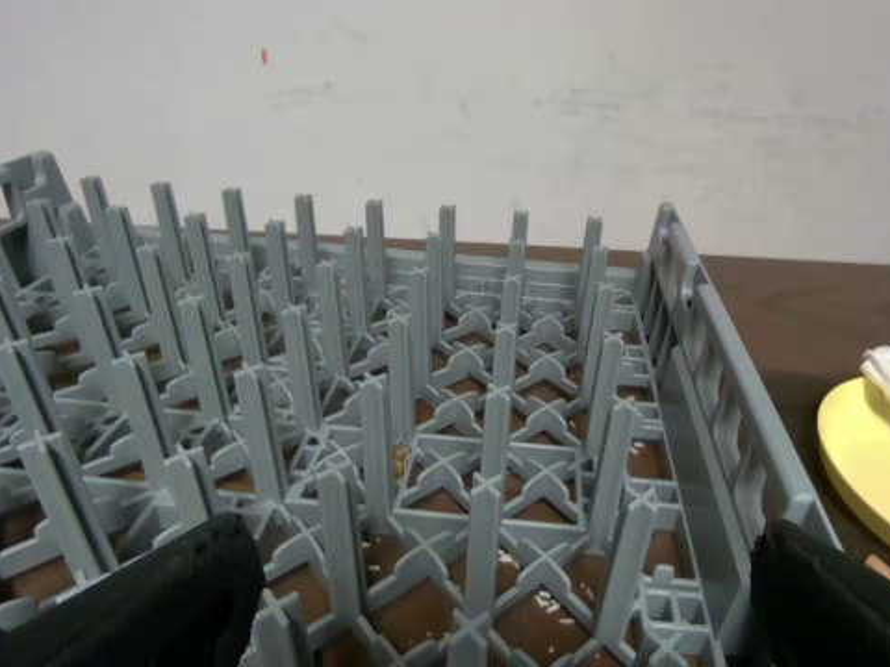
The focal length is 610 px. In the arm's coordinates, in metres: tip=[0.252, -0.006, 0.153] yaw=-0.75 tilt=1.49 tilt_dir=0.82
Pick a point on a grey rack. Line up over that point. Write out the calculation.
Grey rack: at (173, 373)
Where the gripper would land: below the picture
Error right in the picture ≈ -0.201 m
Error up in the picture ≈ 0.248 m
Picture right, in the arm's axes = (cos(yaw), sin(yaw)) = (cos(-0.75), sin(-0.75)) = (0.732, -0.682)
Picture up, in the arm's axes = (-sin(yaw), cos(yaw)) = (0.682, 0.732)
Move = error right × picture right + error up × picture up = -0.201 × (0.732, -0.682) + 0.248 × (0.682, 0.732) = (0.022, 0.319) m
Target = tip + move = (0.252, -0.006) + (0.022, 0.319) = (0.274, 0.313) m
Distance to move = √(0.022² + 0.319²) = 0.320 m
Already lined up (within 0.02 m)? 0.320 ≥ 0.02, so no
